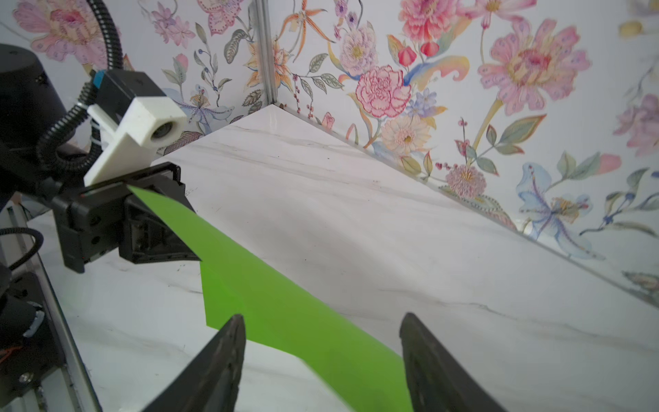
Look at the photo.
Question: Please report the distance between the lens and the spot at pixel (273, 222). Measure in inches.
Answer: 20.4

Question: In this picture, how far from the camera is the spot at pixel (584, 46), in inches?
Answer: 14.4

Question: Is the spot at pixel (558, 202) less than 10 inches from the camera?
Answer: no

